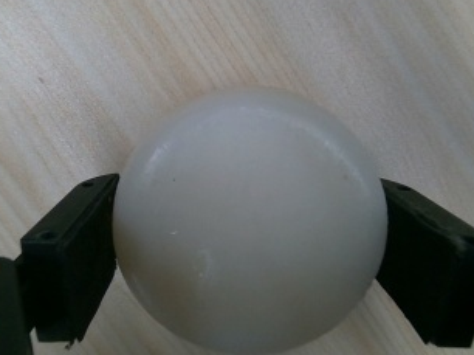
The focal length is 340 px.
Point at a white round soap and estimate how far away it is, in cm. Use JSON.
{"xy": [250, 219], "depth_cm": 7.0}
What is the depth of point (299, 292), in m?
0.072
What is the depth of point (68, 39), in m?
0.102
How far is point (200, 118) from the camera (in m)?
0.071
